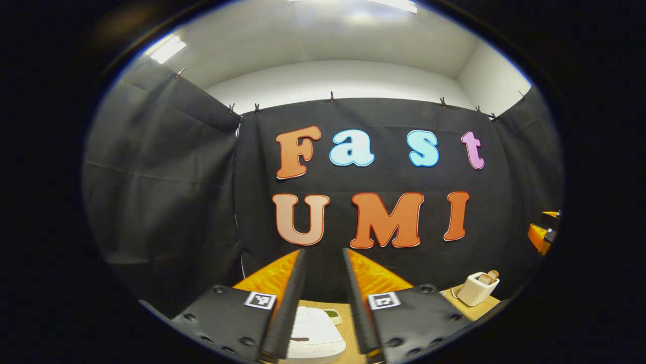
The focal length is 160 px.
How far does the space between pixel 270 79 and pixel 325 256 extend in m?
1.88

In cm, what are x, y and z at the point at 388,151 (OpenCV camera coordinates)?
(32.8, -18.0, 72.7)

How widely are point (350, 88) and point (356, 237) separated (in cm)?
128.6

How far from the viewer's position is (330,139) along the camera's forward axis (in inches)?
33.01

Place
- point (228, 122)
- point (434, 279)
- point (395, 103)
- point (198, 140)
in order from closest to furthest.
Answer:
point (434, 279)
point (198, 140)
point (395, 103)
point (228, 122)

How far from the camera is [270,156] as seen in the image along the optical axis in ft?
3.05

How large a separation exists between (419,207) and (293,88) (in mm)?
1484

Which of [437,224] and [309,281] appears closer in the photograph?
[437,224]

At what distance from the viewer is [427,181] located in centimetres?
64.5

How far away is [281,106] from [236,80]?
1.25m

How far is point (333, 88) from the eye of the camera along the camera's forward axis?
3.839 feet

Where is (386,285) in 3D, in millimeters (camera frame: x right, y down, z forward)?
(41, 74, 78)

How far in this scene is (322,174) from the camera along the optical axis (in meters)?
0.81

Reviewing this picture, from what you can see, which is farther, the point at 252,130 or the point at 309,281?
the point at 252,130

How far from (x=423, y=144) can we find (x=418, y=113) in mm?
234

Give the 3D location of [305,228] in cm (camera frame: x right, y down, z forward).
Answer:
(-8.3, 25.9, 79.9)

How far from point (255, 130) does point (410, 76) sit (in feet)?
5.54

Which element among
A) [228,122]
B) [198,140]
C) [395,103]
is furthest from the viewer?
[228,122]

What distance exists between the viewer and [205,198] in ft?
2.23

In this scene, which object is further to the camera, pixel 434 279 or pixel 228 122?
pixel 228 122

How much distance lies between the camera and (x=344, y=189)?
2.498ft

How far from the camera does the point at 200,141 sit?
0.68 m

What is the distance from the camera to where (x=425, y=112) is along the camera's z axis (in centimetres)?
70.0
